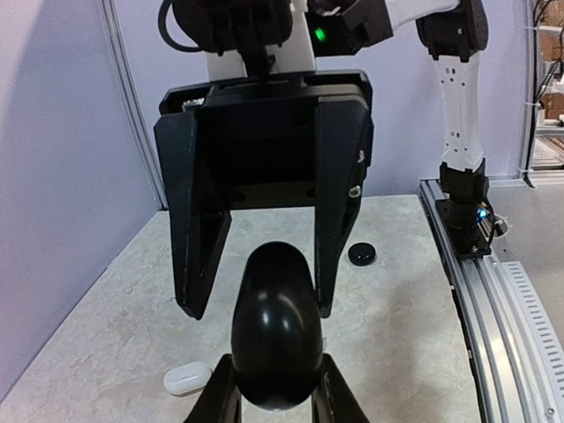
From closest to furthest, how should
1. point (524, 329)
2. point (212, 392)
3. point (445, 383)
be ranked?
1. point (212, 392)
2. point (445, 383)
3. point (524, 329)

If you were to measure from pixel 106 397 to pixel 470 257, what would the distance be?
622 millimetres

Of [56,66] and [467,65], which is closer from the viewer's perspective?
[467,65]

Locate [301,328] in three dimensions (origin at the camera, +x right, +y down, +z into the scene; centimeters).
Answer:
(0.5, 2.8, 7.4)

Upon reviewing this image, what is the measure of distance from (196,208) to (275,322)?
0.056 meters

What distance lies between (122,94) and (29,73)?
1.002ft

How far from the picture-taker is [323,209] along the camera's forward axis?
104 millimetres

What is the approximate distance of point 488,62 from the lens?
0.567 meters

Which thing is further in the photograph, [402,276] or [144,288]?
[144,288]

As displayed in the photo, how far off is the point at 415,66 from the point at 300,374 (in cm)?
72.0

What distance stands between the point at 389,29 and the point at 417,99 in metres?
0.509

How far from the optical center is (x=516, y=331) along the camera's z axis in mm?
338

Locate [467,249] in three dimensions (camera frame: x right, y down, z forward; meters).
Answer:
(0.323, 0.067, 0.491)

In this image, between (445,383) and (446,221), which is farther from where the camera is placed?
(446,221)

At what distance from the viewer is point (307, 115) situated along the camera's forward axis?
0.416ft

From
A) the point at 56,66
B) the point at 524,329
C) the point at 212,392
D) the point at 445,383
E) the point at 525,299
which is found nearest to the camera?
the point at 212,392

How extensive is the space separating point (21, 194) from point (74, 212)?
0.143 metres

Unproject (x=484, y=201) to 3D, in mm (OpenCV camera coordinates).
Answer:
(390, -17, 528)

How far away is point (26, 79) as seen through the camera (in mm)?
452

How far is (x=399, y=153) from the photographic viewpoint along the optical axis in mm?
732

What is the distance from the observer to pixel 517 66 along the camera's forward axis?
55.0cm

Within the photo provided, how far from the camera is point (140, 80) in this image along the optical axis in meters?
0.757

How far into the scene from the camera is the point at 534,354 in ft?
0.980
